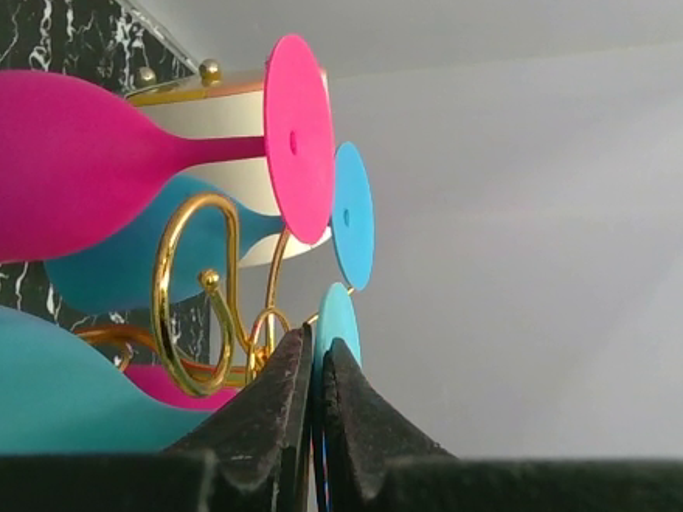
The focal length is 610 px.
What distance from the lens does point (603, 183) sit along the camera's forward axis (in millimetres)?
840

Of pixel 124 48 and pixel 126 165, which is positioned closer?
pixel 126 165

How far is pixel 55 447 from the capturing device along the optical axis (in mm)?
148

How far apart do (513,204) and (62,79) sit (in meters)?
0.726

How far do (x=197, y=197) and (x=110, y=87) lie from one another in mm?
614

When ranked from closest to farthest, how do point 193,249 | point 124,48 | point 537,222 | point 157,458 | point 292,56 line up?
1. point 157,458
2. point 292,56
3. point 193,249
4. point 124,48
5. point 537,222

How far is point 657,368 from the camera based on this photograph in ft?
2.530

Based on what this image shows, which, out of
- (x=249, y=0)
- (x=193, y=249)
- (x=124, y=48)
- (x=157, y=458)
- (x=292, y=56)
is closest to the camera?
(x=157, y=458)

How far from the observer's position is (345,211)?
1.010 ft

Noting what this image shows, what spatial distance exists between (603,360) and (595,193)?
22.8cm

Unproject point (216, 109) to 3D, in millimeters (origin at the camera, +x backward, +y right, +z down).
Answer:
(-534, -110, -129)

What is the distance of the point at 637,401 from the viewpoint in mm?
771

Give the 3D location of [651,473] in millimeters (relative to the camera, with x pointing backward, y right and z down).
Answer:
(-33, 17, 12)

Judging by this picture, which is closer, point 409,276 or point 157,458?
point 157,458

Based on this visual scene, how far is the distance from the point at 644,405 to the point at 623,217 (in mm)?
246

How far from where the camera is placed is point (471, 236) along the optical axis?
2.875 ft

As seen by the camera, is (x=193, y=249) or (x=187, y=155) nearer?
(x=187, y=155)

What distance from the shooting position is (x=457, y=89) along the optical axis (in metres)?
0.935

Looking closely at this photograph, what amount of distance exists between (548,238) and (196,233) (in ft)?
2.105

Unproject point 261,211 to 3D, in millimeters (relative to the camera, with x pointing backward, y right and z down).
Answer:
(-573, -76, -42)

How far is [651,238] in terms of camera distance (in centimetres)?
80.5

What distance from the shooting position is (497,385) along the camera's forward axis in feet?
2.705

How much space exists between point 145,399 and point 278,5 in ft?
2.391
